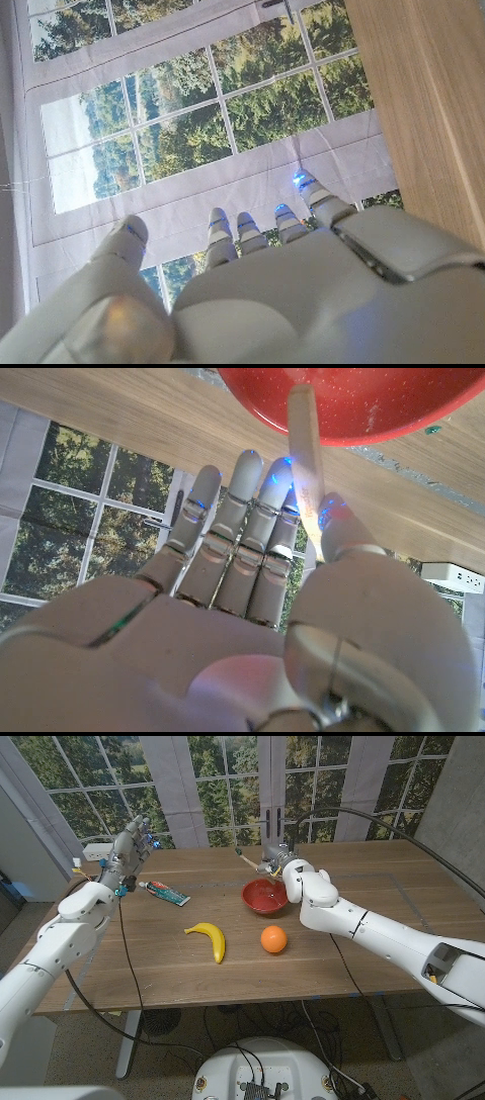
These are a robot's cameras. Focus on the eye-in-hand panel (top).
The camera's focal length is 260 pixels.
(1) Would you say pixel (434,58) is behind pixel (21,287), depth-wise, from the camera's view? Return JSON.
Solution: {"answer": false}
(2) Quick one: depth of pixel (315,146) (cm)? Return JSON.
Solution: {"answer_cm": 49.3}
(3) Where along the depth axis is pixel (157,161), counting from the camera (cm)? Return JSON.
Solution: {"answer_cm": 53.0}
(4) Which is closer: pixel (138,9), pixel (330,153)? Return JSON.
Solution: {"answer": "pixel (330,153)"}
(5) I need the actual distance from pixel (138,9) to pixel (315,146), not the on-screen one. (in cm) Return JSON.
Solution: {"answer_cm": 49.1}
